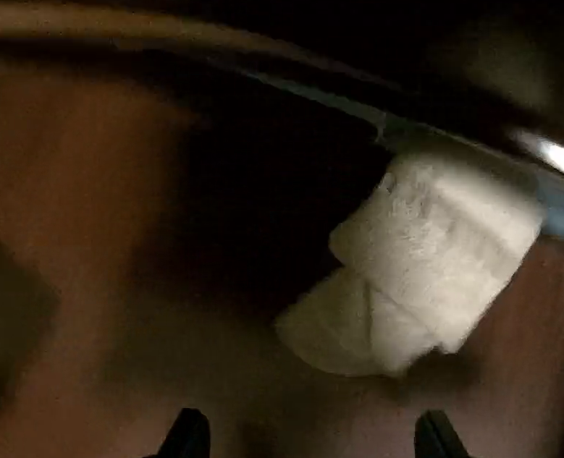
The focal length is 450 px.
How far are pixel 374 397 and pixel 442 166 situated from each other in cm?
7.7

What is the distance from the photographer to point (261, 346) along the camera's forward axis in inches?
5.75

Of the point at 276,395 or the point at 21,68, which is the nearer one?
the point at 276,395

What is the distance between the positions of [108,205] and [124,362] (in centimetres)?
6.4

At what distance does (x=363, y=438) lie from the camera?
13.2cm

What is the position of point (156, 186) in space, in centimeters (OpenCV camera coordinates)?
(-5.0, -1.8, 17.3)

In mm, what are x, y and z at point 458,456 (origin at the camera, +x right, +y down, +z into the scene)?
(39, 49, 82)

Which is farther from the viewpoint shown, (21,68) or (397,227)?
(21,68)

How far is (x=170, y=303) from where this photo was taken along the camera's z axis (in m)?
0.154

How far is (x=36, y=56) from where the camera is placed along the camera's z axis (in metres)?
0.214

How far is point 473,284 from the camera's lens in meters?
0.117

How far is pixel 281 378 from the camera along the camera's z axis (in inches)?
5.54

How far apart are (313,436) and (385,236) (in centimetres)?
6.8

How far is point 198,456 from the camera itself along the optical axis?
9.9cm

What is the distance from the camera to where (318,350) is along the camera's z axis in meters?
0.133

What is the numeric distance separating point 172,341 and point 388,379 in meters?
0.075

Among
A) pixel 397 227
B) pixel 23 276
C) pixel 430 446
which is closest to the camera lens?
pixel 430 446
